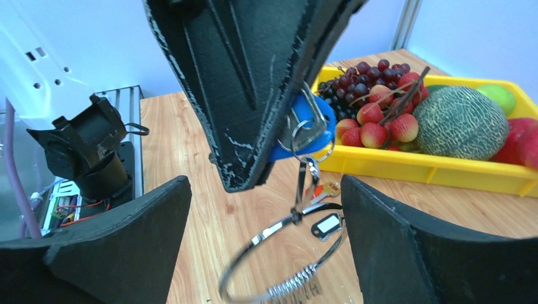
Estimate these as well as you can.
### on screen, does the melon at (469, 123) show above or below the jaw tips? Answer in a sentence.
The melon at (469, 123) appears above the jaw tips in the photo.

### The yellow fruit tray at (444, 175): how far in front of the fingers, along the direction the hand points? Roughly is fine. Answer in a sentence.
The along-axis distance from the fingertips to the yellow fruit tray at (444, 175) works out to 14 cm.

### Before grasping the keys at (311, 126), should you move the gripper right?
Yep

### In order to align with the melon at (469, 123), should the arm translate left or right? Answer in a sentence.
With the gripper as reference, the melon at (469, 123) sits to the right.

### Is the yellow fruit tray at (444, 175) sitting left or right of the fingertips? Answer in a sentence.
The yellow fruit tray at (444, 175) is positioned to the gripper's right.

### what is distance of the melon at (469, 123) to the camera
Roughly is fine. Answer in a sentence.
The camera is separated from the melon at (469, 123) by 35 cm.

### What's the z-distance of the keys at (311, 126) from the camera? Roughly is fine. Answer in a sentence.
The keys at (311, 126) is at a depth of 10 cm.

